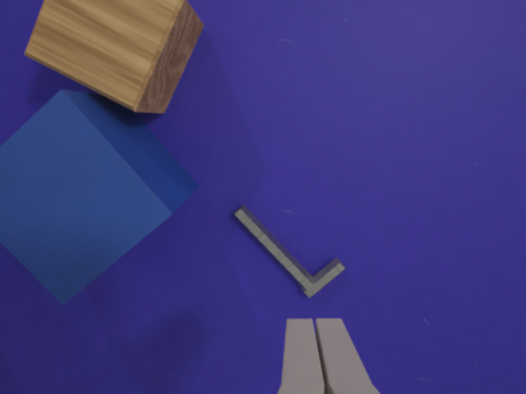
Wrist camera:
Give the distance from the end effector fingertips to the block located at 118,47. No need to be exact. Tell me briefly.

Around 13 cm, I'd say.

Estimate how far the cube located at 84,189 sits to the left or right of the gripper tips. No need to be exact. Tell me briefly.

Maybe 8 cm to the left.

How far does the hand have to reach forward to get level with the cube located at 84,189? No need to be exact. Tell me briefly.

The cube located at 84,189 is 5 cm ahead.

